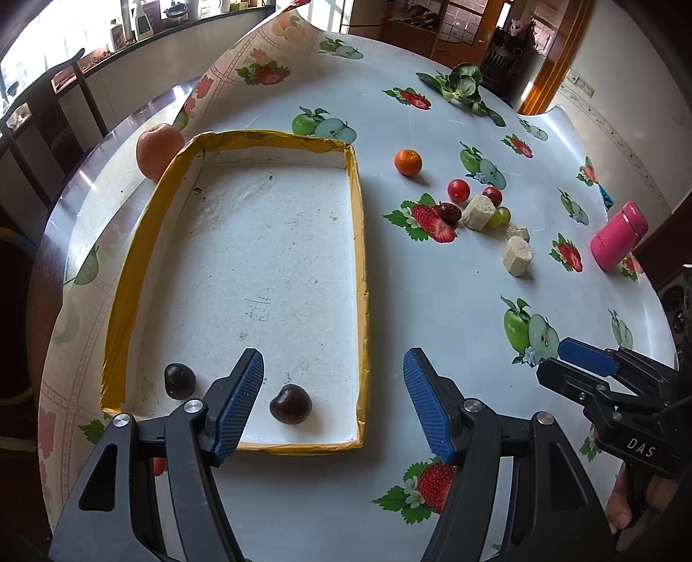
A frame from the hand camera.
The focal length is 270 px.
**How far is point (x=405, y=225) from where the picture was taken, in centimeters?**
27.6 centimeters

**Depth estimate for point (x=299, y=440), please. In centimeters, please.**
16.7 centimeters

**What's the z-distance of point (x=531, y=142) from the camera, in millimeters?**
420 millimeters

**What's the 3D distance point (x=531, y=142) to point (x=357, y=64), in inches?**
16.6 inches

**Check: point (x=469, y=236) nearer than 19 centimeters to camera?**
nope

